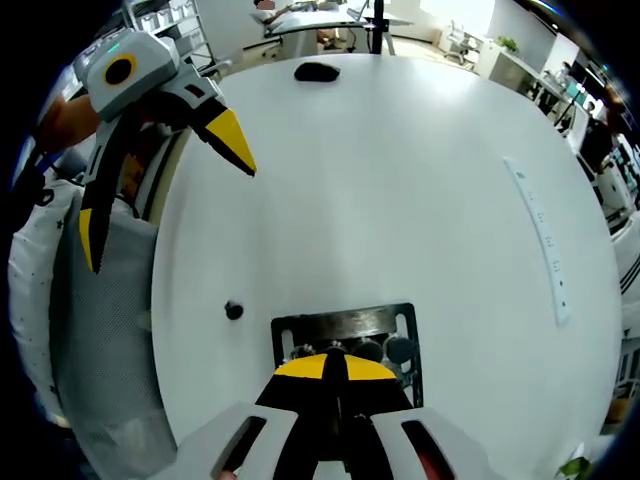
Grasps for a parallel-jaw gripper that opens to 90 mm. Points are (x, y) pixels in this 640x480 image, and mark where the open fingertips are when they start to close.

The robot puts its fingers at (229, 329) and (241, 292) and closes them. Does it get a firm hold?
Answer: Yes

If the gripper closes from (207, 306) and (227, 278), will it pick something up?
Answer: No

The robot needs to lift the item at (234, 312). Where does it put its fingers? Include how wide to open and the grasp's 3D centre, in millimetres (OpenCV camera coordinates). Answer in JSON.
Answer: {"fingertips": [[233, 330], [236, 291]], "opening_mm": 40, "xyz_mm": [-97, 55, 196]}

